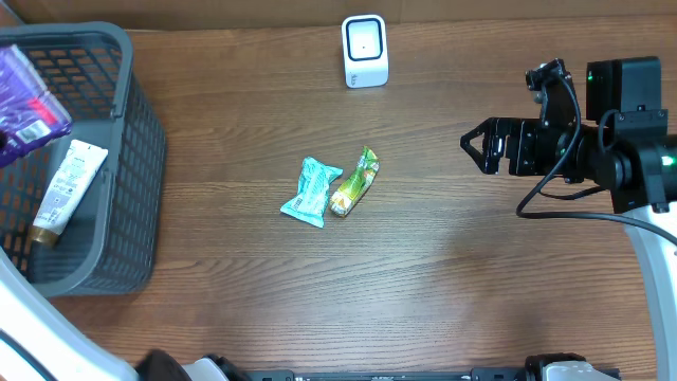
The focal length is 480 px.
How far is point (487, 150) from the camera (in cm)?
56.8
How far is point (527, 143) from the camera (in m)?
0.558
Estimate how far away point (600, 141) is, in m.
0.492
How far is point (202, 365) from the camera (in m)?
0.662
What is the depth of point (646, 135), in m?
0.458
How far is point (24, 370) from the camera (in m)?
0.366
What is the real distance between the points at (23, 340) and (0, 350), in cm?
1.7
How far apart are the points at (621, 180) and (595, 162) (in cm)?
3.6
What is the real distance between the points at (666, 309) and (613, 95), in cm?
20.2
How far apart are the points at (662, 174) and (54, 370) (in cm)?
51.4
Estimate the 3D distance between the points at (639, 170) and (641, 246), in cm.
6.9
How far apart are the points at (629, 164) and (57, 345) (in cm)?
49.5
